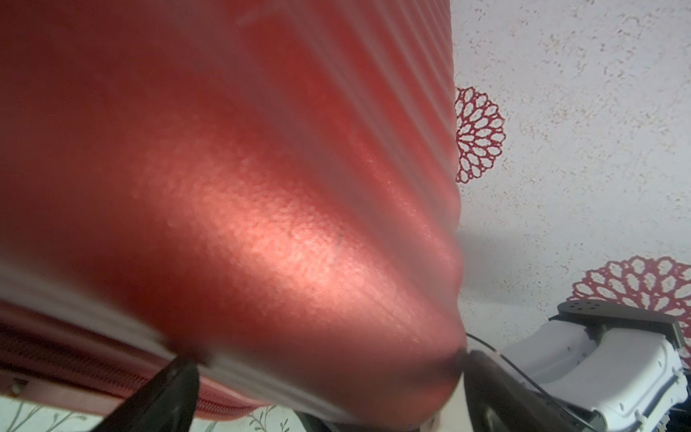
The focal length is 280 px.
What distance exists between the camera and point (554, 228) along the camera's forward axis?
1.655 ft

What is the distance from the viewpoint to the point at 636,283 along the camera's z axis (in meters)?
0.477

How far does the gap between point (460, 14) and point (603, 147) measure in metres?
0.298

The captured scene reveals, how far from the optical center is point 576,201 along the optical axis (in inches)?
18.68

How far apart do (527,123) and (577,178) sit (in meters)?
0.115

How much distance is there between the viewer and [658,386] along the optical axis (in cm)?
26.3

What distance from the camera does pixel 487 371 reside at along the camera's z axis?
0.260 feet

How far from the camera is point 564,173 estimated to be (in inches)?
18.40

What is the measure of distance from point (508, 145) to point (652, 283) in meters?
0.305

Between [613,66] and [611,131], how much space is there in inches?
3.38

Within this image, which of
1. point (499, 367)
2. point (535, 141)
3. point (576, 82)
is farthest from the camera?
point (535, 141)

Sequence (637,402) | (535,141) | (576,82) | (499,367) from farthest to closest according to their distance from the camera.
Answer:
(535,141) > (576,82) > (637,402) > (499,367)

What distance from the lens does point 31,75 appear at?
0.145 feet

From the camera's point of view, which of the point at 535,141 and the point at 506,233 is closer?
the point at 535,141

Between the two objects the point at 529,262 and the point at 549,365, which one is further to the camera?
the point at 529,262

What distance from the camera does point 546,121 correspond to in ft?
1.491

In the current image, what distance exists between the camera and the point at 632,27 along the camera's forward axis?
0.375 m

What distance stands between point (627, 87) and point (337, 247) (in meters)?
0.543

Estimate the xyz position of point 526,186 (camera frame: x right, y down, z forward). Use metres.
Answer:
(0.322, -0.050, 0.501)

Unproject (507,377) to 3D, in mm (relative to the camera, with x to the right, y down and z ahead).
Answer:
(44, 41, 77)

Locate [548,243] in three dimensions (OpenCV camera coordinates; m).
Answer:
(0.369, 0.046, 0.518)

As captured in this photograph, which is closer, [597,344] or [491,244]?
[597,344]

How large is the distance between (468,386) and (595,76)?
0.515m
